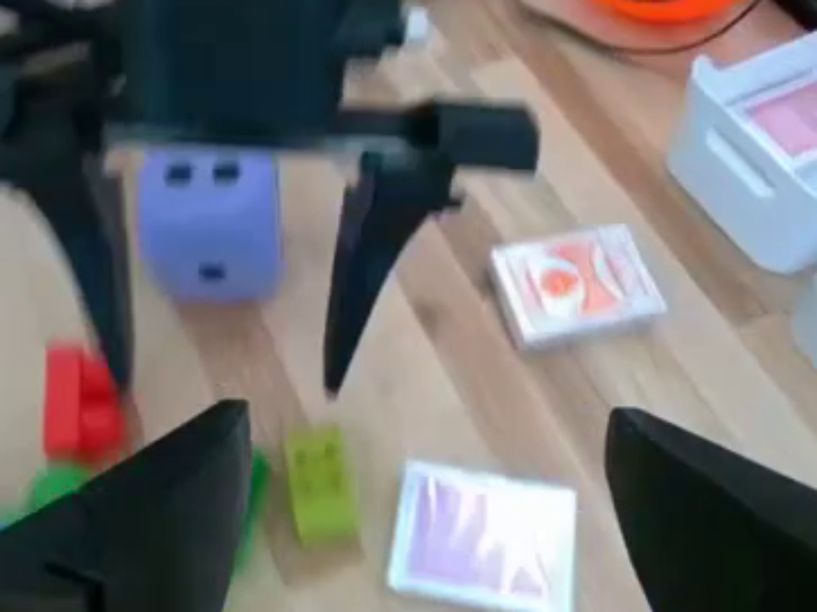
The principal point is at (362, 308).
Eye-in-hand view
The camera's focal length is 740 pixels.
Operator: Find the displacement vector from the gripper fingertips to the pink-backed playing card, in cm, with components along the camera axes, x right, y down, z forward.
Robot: (5.2, 10.0, 26.8)
